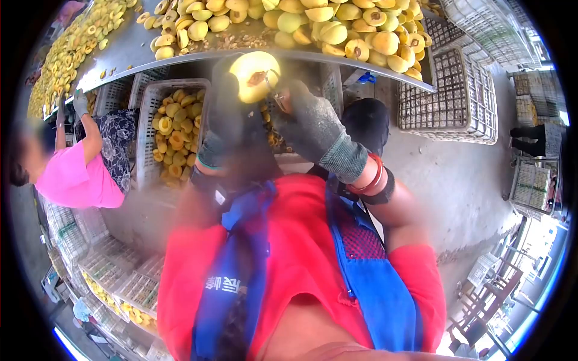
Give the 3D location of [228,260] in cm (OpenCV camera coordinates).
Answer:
(-8.2, 11.2, 21.0)

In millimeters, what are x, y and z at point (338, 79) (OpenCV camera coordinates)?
(169, -343, 596)

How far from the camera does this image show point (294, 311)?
15.3 cm

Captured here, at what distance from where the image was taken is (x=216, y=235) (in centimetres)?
25.9

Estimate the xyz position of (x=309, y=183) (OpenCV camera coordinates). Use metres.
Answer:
(0.043, 0.026, 0.449)

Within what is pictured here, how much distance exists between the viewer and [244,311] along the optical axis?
0.15m

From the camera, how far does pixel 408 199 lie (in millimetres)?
949

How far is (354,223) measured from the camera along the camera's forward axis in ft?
1.00

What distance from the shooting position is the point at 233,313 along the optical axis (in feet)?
0.46

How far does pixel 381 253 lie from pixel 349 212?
11.9cm

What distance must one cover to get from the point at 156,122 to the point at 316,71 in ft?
2.68

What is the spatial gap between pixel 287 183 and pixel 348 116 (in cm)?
25.3

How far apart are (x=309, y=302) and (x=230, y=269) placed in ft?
0.34

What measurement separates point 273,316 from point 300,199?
250 mm

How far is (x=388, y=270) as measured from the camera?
0.20m

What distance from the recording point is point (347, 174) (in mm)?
230

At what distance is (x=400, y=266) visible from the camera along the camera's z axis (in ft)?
0.71
